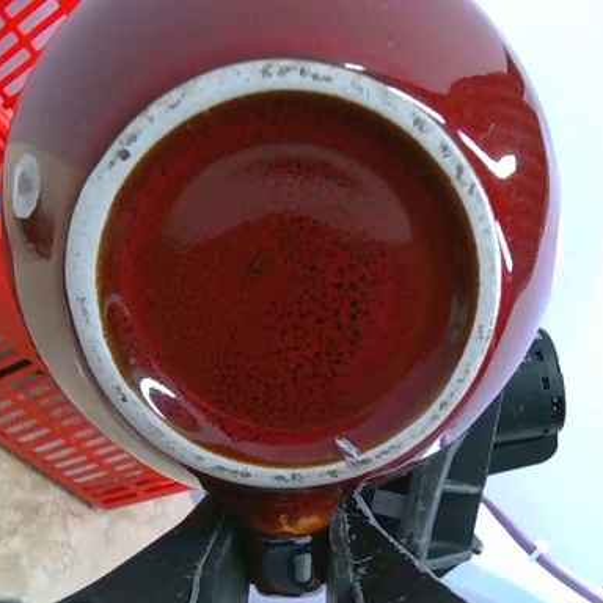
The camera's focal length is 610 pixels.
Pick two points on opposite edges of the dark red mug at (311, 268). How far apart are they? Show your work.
Physical size: about 8.1 cm
Opposite edges: (13, 268), (551, 268)
Apparent size = 551 - 13 = 538 px
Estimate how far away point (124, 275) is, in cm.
8.3
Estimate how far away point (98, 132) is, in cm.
7.7
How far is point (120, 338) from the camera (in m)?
0.084
